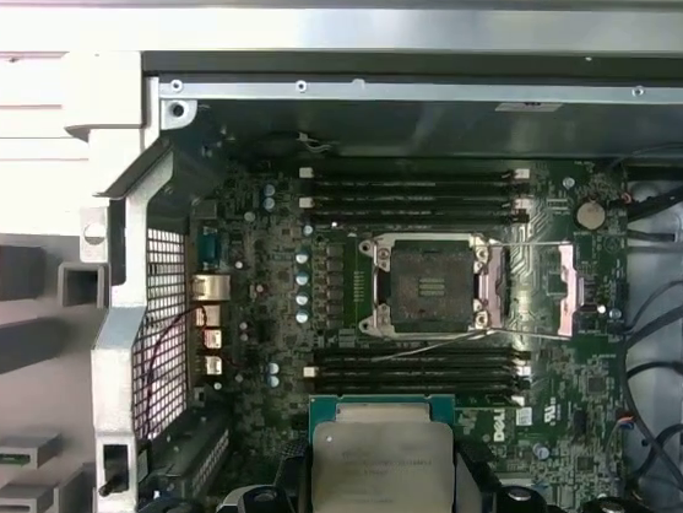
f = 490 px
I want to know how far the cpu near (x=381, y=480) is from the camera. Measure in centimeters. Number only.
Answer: 14.4
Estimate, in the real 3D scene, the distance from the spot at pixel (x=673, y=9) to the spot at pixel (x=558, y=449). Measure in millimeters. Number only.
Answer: 345
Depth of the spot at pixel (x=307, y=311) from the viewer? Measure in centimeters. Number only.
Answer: 34.3
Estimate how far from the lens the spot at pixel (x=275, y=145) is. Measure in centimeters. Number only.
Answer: 31.7
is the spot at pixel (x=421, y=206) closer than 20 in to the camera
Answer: Yes
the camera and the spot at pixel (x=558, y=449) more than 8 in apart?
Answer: Yes
